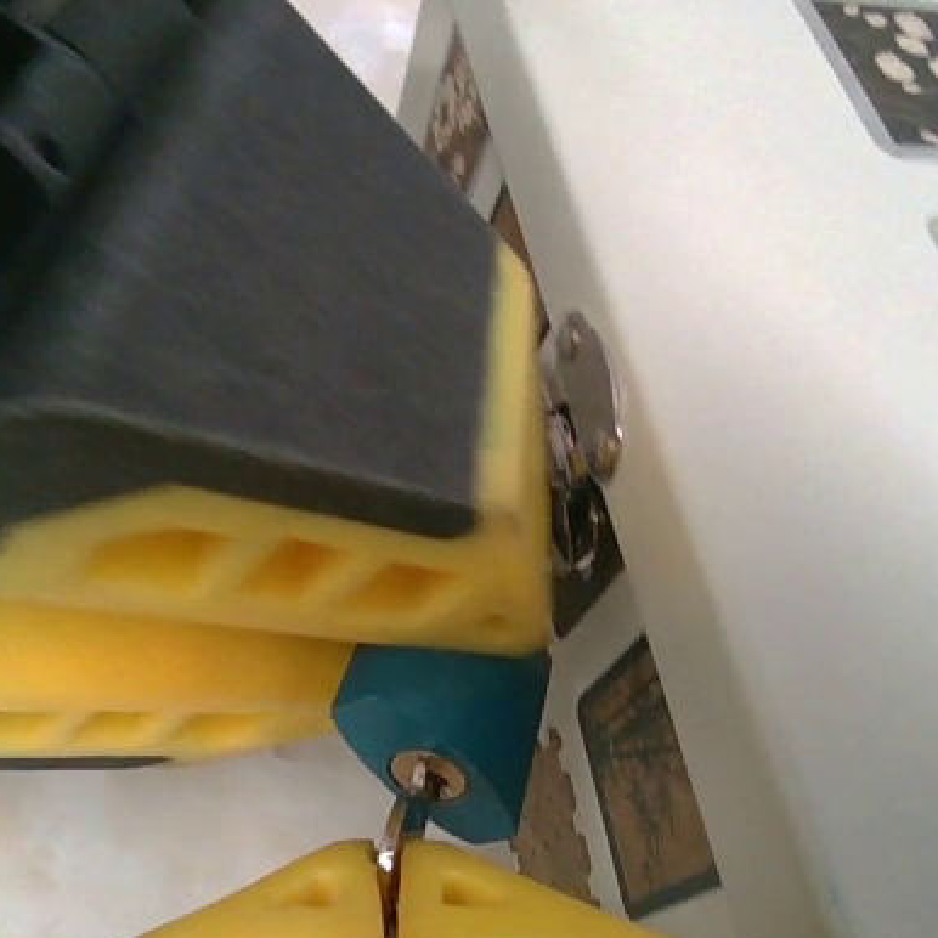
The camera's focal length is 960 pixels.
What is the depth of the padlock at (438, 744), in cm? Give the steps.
True span ~ 2.1 cm
Opposite edges: (347, 741), (534, 749)
Span in the image = sqrt((534 - 347)**2 + (749 - 741)**2) = 187 px
Distance = focal length * true span / span in the image = 960 * 2.1 / 187 = 10.8 cm
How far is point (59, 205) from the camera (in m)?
0.069
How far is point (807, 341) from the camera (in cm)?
10.7
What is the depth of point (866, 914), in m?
0.075
